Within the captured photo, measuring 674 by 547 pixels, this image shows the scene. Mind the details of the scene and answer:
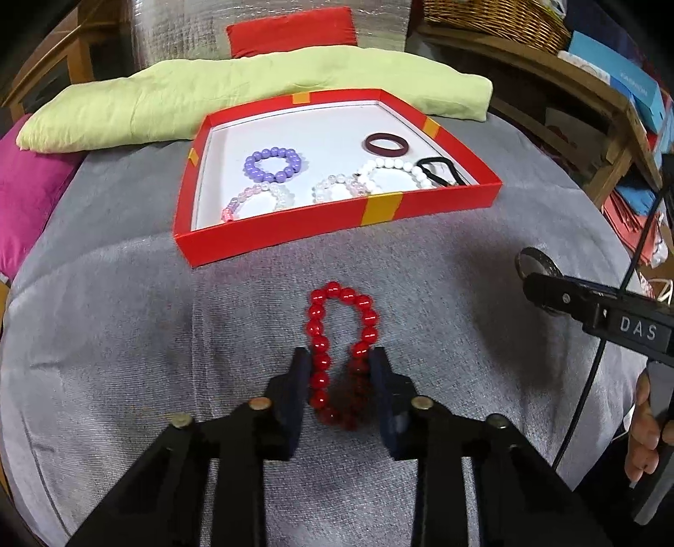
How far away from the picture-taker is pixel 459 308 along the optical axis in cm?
14.6

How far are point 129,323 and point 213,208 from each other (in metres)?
0.111

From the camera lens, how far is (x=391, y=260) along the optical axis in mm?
164

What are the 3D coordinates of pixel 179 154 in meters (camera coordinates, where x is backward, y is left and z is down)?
(-0.259, 0.207, -0.177)

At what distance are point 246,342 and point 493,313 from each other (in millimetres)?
151

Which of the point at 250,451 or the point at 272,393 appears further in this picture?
the point at 272,393

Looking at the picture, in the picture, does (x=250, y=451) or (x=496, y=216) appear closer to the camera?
(x=250, y=451)

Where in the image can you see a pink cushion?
(25,189)

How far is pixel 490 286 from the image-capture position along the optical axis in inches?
6.13

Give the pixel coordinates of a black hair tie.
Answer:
(440, 170)

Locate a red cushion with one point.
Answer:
[291,30]

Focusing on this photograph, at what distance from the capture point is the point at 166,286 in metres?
0.149

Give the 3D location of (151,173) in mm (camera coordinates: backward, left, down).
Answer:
(-235, 230, -144)

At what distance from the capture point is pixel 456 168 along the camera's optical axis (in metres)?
0.233

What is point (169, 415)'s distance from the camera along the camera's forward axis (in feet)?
0.342

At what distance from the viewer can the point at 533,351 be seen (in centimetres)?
13.0

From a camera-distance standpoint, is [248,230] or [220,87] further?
[220,87]

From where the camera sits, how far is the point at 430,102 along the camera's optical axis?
12.98 inches

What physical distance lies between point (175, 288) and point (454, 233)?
206 millimetres

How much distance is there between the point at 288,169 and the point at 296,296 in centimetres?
12.2

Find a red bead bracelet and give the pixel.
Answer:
[342,332]

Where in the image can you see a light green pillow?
(236,97)

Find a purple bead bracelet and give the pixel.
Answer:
[273,163]
